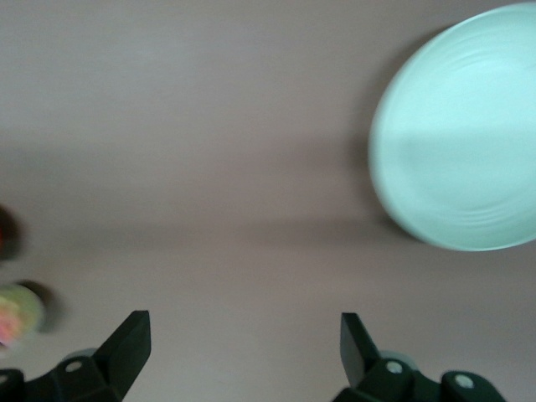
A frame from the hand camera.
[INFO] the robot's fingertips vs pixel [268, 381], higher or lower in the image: higher
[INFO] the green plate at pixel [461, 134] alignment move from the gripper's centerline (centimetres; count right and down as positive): [+20, -11]
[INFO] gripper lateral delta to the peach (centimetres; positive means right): -28
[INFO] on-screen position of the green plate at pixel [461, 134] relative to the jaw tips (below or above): above
